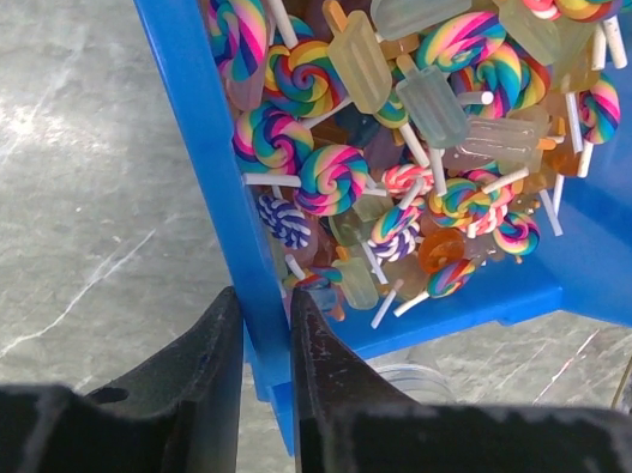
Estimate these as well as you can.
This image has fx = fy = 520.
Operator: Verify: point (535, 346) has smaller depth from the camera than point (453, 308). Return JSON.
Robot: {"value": false}
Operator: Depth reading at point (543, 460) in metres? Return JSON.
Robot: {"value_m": 0.032}
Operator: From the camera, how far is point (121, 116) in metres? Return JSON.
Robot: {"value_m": 0.209}
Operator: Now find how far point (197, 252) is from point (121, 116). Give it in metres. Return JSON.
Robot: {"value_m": 0.075}
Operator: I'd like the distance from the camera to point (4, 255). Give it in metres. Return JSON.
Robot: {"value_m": 0.229}
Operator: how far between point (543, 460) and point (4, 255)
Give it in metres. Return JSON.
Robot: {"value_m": 0.251}
